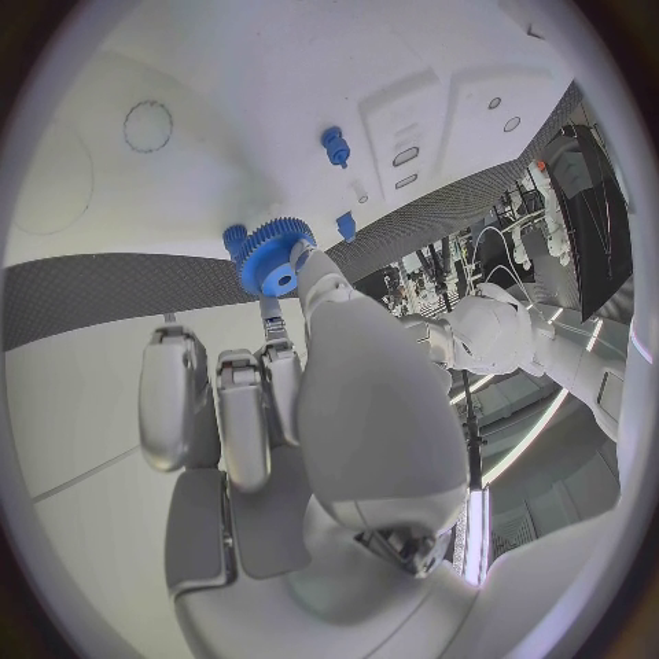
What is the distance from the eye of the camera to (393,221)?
278mm

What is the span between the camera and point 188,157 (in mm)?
67

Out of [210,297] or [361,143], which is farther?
[210,297]

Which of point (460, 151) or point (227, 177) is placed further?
point (460, 151)

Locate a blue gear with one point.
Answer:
(273, 260)

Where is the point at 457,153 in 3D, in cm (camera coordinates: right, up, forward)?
(13.9, 14.6, 12.7)

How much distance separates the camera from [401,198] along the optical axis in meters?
0.201

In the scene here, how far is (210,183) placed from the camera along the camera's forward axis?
0.091m

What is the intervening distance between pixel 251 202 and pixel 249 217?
0.017 m

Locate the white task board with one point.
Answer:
[207, 83]

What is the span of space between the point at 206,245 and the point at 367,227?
0.728 ft

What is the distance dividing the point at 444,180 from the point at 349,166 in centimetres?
14.9

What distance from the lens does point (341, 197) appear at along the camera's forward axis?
16.8 centimetres

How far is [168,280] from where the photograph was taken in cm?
16.4

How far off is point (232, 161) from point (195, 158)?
23 mm

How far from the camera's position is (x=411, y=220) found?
0.953 ft

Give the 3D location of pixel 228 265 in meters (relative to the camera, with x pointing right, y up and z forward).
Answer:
(-0.119, 0.065, 0.211)

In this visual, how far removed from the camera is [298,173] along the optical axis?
0.120 m

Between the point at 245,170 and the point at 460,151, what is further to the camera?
the point at 460,151
